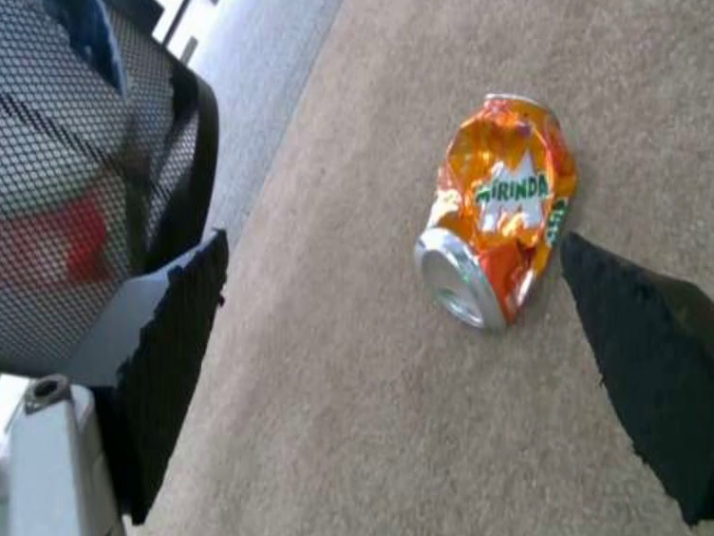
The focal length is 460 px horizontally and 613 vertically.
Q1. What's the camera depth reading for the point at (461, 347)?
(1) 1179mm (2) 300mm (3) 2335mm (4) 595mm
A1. (2) 300mm

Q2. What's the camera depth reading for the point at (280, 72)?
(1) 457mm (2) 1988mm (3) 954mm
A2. (3) 954mm

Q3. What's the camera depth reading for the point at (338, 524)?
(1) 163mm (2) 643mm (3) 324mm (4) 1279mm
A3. (3) 324mm

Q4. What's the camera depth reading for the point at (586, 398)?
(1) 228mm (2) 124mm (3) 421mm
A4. (1) 228mm

